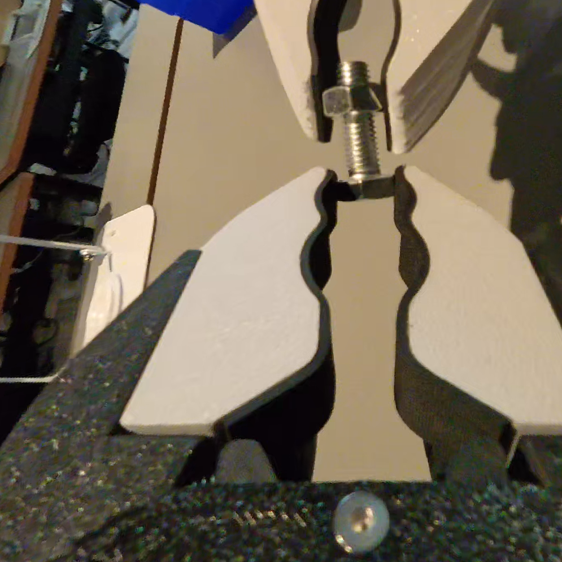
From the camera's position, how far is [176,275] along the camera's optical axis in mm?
95

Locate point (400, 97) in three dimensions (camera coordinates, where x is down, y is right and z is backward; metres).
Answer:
(-0.047, 0.030, -0.105)

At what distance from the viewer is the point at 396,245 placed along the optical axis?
247mm

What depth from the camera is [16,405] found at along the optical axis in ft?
7.198

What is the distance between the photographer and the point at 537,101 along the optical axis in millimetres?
187

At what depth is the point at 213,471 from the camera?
0.071 metres

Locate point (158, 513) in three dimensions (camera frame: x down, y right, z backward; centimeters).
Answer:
(2.4, -1.2, -5.8)

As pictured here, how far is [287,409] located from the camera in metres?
0.073

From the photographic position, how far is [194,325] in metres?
0.085

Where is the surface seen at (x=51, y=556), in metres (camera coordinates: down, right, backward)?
(0.029, -0.024, -0.061)

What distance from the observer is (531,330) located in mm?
74

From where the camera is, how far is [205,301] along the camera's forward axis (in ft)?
0.291
